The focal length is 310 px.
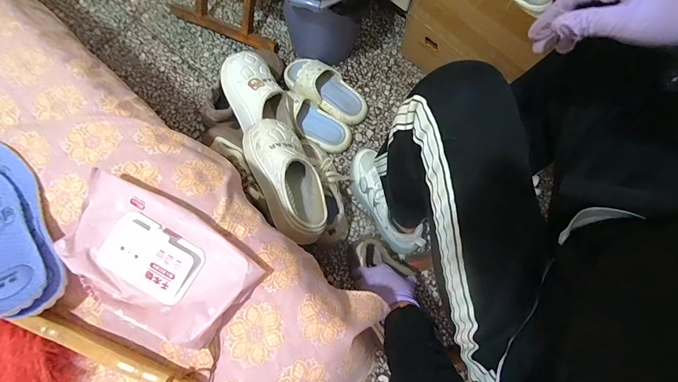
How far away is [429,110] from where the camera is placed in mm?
366

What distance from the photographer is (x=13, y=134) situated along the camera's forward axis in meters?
0.387

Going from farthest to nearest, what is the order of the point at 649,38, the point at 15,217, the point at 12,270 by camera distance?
1. the point at 15,217
2. the point at 12,270
3. the point at 649,38

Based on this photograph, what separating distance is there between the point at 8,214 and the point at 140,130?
16.0 centimetres

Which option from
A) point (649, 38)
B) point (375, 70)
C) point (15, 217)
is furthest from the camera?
point (375, 70)

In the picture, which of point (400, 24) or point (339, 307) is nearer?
point (339, 307)

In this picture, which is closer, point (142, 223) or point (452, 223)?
point (142, 223)

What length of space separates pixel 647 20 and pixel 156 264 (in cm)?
48.0

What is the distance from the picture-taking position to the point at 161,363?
0.320 metres

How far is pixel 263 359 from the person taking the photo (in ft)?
1.048

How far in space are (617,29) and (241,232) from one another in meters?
0.405

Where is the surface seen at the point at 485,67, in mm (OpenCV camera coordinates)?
(177, -150, 371)

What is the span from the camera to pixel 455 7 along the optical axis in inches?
25.76

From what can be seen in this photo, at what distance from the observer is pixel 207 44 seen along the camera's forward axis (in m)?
0.900

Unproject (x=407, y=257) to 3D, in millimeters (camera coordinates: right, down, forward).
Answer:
(164, 157, 742)

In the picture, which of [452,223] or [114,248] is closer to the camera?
[114,248]

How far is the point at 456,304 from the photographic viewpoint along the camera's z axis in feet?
1.281

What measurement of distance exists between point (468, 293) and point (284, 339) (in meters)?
0.219

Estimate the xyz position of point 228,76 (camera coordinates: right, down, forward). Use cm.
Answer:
(-24.7, -25.8, 70.1)

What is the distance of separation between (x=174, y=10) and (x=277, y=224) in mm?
778

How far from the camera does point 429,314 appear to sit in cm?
71.3

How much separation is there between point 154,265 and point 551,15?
464mm

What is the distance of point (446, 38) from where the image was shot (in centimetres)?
73.2
